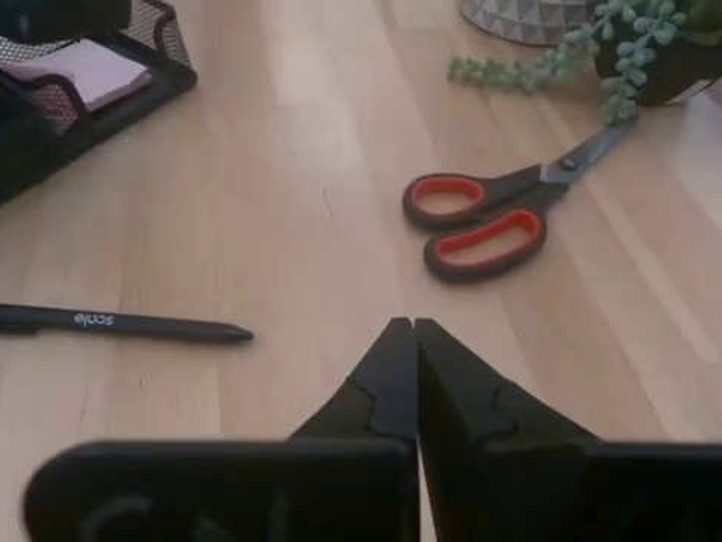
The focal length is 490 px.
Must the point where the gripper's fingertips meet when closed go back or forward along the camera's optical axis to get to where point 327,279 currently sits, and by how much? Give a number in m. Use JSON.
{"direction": "forward", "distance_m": 0.144}

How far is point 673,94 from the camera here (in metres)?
0.319

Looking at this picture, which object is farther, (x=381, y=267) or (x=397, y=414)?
(x=381, y=267)

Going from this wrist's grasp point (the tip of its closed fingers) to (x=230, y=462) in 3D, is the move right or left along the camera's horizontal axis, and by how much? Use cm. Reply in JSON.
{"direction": "left", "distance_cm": 2.1}

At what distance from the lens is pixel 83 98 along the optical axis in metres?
0.315

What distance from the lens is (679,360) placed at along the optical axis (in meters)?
0.228

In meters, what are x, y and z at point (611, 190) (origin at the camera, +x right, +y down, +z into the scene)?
(0.152, -0.049, 0.293)

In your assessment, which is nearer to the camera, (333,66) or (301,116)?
(301,116)

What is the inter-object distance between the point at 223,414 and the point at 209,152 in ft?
0.563

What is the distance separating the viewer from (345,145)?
12.32 inches

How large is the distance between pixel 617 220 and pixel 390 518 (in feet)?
0.944

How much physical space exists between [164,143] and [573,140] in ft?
0.875

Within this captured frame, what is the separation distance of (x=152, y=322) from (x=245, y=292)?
1.80 inches

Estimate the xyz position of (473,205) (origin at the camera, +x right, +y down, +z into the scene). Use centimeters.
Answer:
(6.3, -3.7, 27.1)

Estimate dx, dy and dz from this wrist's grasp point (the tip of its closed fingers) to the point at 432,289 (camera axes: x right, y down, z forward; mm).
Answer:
(25, -9, 141)

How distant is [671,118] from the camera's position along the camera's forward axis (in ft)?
1.092

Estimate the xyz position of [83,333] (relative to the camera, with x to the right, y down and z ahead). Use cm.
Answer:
(-13.3, 3.0, 23.3)

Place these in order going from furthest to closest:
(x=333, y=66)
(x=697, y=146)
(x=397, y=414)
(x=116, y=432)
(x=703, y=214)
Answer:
(x=333, y=66) → (x=697, y=146) → (x=703, y=214) → (x=116, y=432) → (x=397, y=414)

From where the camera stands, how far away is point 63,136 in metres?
0.292

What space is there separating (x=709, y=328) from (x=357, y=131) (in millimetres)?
229

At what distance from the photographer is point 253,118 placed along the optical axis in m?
0.328

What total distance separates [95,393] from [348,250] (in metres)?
0.138

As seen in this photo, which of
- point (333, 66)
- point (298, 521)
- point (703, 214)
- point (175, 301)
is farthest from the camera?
point (333, 66)

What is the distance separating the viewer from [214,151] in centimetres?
30.9

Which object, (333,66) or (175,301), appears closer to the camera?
(175,301)

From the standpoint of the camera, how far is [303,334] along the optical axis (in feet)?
0.768

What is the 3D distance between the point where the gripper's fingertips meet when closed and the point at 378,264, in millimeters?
152
